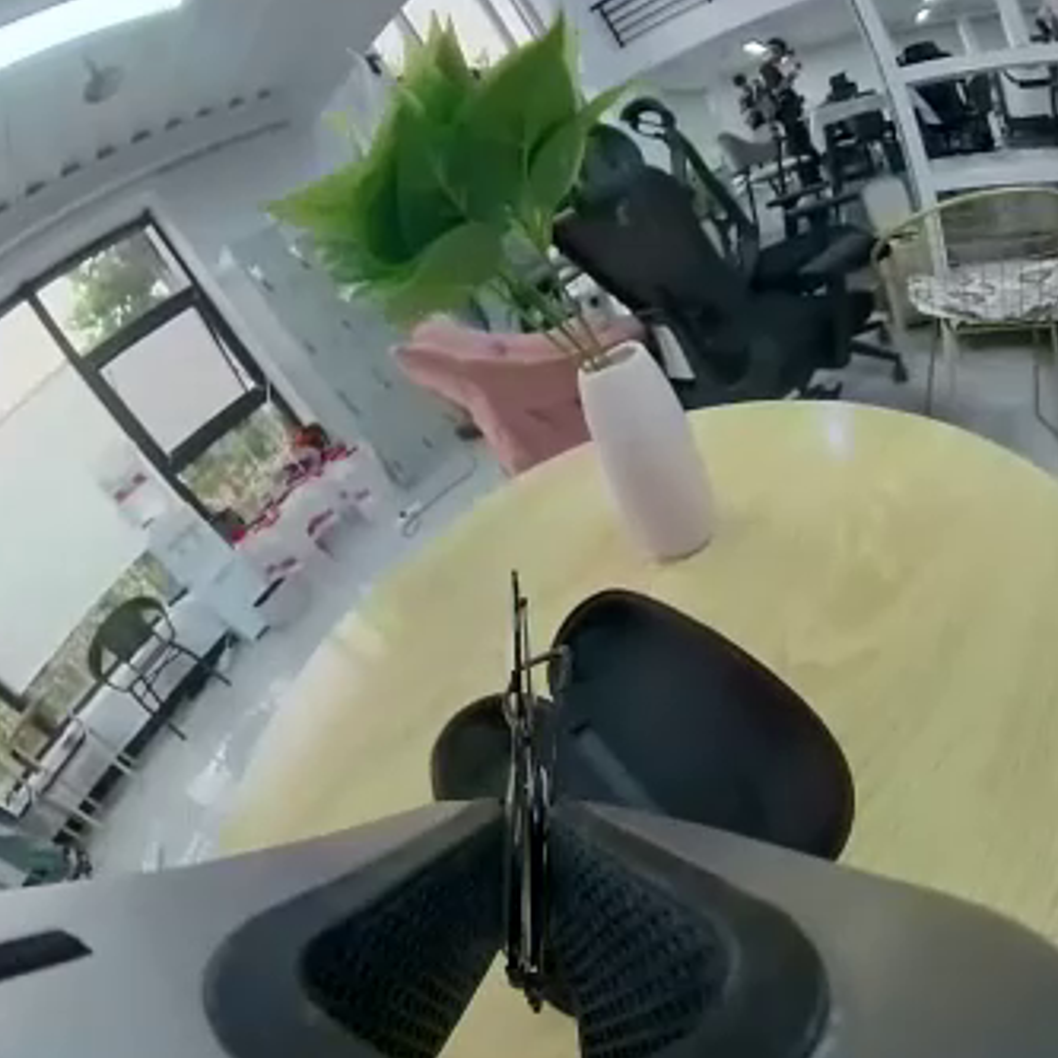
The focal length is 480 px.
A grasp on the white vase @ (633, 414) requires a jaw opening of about 5.3 centimetres.
